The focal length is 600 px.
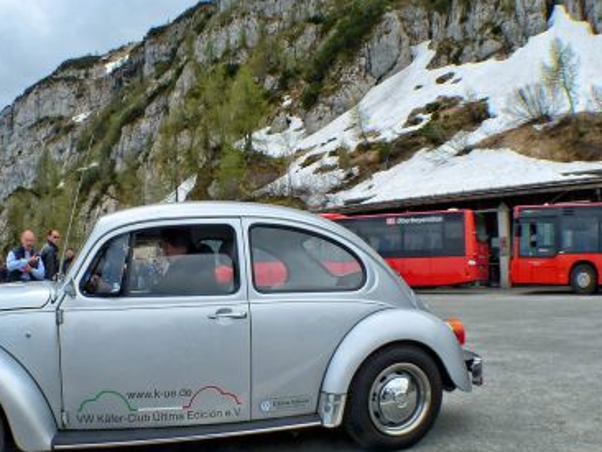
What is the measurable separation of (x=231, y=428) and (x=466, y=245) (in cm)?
2164

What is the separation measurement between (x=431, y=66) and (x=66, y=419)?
68816 millimetres

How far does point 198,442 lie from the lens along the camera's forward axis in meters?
4.31

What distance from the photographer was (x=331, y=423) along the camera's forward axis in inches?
156

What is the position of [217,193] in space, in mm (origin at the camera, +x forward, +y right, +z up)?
(51800, -7377, 2862)

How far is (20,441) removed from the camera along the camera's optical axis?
337 cm

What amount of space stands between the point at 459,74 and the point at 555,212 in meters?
44.6

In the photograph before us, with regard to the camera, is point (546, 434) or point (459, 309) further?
point (459, 309)

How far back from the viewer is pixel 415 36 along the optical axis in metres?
73.4

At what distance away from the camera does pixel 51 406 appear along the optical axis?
3.49 metres

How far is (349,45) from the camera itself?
7529cm

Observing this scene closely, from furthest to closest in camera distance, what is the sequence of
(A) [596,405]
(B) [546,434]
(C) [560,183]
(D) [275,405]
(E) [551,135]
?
(E) [551,135], (C) [560,183], (A) [596,405], (B) [546,434], (D) [275,405]

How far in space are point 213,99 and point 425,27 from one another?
94.6ft

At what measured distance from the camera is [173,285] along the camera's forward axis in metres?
3.89

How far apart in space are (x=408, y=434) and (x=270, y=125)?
2724 inches

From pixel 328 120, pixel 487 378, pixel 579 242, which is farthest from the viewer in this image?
pixel 328 120

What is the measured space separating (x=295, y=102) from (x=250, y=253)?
72040mm

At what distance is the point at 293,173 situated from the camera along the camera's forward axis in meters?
56.7

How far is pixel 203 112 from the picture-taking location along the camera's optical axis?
60514mm

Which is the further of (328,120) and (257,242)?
(328,120)

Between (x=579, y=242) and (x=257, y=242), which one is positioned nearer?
(x=257, y=242)

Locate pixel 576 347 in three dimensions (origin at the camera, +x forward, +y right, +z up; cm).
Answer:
(890, 382, -172)

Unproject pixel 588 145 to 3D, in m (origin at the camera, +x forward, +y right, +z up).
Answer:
(42.57, 18.75, 5.28)
